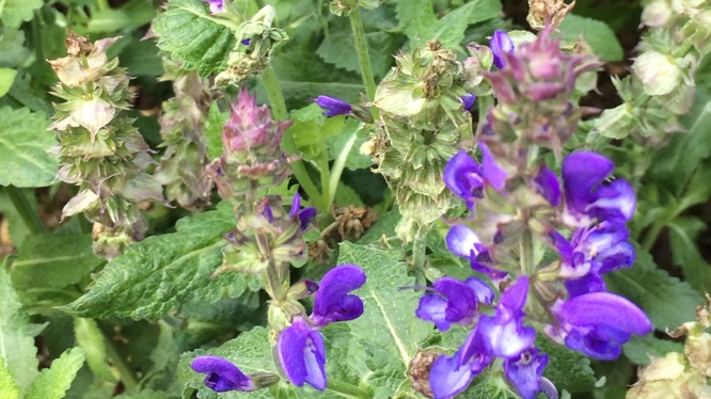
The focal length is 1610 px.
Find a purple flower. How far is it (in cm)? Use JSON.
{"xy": [598, 324], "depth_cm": 48.6}
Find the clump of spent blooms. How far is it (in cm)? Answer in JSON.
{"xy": [100, 146], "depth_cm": 54.5}
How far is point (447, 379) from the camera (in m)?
0.494
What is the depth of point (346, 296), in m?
0.522
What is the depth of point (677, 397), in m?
0.494
